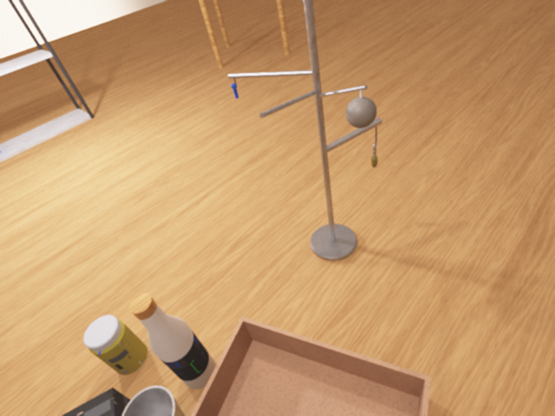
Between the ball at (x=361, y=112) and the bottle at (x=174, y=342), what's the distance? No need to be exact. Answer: ~42 centimetres
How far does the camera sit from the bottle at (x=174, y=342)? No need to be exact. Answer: ~47 centimetres
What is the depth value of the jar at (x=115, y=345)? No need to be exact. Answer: ~54 centimetres
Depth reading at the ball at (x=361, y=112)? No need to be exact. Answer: ~44 centimetres
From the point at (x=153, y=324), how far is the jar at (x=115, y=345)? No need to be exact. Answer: ~16 centimetres
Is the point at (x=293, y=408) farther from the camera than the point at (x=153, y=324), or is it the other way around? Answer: the point at (x=293, y=408)
